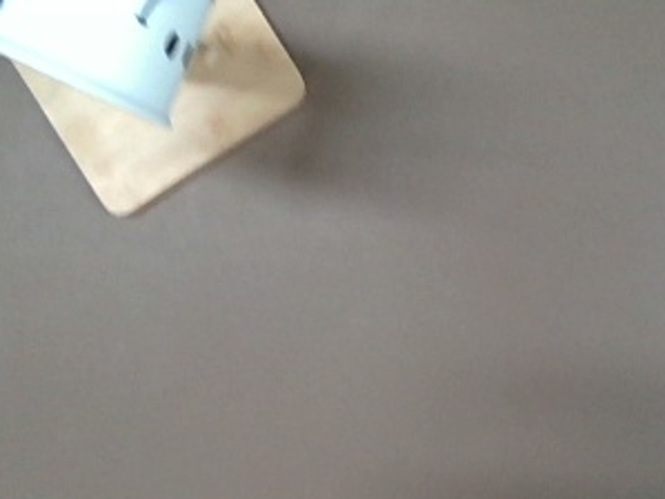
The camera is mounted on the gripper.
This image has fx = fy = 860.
**Question:** Report the depth value at the spot at column 408, row 261. Measure in millimeters. Reply in plain English.
**Answer:** Relative to the camera, the spot at column 408, row 261 sits at a depth of 593 mm.

**Question:** How far off is the spot at column 312, row 462 from whoever took this picture (millimeters)? Reply in plain English.
**Answer:** The spot at column 312, row 462 is at a depth of 596 mm.

**Question:** What's the depth to the spot at column 608, row 386 (millimeters)? Reply in plain English.
**Answer:** Measured from the camera, the spot at column 608, row 386 is 579 mm away.

**Question:** Is the spot at column 47, row 337 nearer than 1500 mm to the camera or not? (Y/N)
**Answer:** Y.

